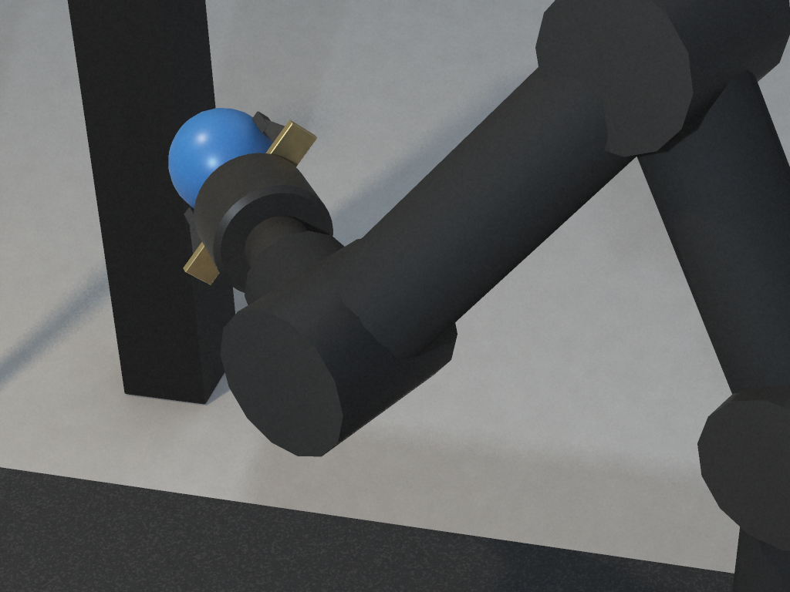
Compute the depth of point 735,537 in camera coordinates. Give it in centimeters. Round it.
Approx. 216 cm

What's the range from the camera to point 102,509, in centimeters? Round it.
Approx. 106 cm

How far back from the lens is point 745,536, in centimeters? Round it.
Approx. 83 cm

